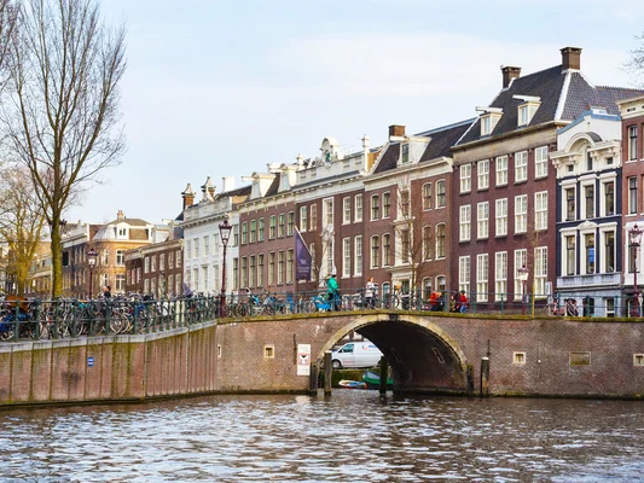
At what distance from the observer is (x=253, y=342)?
51.4 m

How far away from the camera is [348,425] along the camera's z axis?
35439 millimetres

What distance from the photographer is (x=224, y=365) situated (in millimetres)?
51055

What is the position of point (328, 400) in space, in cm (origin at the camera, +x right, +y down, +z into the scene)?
(21, 558, 4828)

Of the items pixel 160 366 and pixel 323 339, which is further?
pixel 323 339

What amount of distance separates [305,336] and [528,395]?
28.9 ft

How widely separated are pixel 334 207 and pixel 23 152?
3613 centimetres

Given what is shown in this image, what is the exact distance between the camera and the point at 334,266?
79.4m

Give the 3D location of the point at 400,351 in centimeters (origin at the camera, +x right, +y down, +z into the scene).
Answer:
(328, 462, 5748)

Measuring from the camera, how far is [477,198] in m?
67.5

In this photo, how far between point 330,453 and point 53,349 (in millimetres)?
12644

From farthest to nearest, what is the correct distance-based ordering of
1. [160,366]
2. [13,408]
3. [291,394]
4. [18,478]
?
1. [291,394]
2. [160,366]
3. [13,408]
4. [18,478]

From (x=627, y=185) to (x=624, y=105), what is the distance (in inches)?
134

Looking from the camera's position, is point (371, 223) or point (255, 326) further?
point (371, 223)

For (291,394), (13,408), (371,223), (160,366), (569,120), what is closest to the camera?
(13,408)

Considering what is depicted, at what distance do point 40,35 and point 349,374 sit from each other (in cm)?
2604

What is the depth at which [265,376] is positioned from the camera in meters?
51.5

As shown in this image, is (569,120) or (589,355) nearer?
(589,355)

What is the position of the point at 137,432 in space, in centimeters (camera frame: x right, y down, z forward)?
(-412, 426, 3062)

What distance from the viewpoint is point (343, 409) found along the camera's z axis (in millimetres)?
42533

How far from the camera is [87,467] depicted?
78.4ft

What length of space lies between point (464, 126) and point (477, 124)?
1760mm

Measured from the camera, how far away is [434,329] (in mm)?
52447
